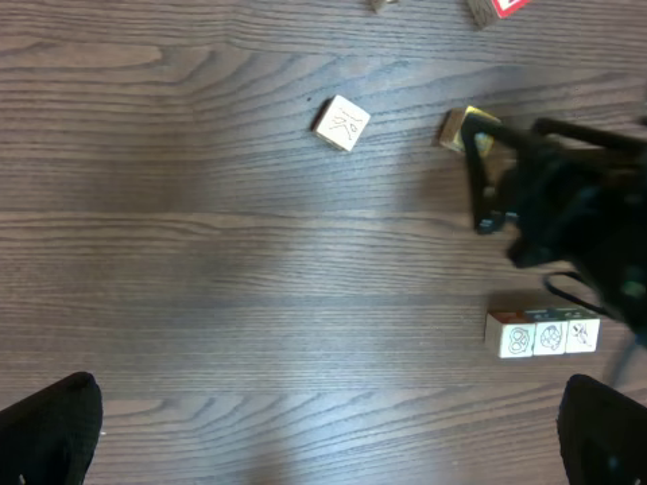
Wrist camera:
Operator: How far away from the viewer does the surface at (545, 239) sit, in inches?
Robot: Around 9.2 in
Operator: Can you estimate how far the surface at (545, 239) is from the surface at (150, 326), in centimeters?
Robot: Around 29.8 cm
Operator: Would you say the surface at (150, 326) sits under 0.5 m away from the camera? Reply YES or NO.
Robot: YES
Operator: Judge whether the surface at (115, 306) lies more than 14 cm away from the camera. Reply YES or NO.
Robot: YES
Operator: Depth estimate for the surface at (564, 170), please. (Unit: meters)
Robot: Around 0.219 m
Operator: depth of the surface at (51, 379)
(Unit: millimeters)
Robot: Around 358 mm
